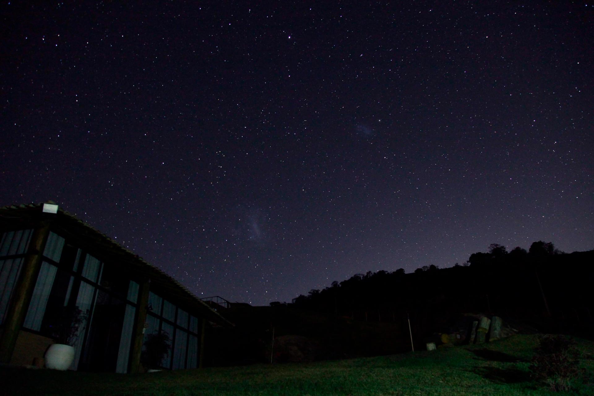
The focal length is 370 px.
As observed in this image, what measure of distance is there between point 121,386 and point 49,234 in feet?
18.7

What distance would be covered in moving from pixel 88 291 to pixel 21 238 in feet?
9.62

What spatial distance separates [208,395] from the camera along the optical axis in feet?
26.0

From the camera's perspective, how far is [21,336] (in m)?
10.4

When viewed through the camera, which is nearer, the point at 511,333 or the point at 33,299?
the point at 33,299

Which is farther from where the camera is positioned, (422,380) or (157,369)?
(157,369)

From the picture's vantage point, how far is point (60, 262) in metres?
12.2

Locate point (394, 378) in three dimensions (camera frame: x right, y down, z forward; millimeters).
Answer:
(3009, 5556, 11469)

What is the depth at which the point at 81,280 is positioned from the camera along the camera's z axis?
13.1 metres

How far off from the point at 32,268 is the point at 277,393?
7.95m

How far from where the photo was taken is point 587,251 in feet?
191

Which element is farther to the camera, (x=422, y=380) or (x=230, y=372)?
(x=230, y=372)

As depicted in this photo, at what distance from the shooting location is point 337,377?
11.5 metres

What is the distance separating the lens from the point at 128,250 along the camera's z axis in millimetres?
13602

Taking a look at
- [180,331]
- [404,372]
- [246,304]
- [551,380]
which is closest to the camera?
[551,380]

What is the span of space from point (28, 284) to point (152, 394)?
5.71 metres

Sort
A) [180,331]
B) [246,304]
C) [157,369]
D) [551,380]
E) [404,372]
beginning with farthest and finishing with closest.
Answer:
[246,304] > [180,331] > [157,369] > [404,372] > [551,380]

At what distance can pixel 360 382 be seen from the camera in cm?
1059

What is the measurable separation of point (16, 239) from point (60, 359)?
13.0 ft

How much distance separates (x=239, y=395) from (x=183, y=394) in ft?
3.90

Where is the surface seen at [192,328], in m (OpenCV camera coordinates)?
(-6.22, 7.76, 22.08)

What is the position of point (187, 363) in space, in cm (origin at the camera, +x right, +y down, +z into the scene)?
(-613, 928, 2092)

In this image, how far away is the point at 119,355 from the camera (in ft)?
49.5
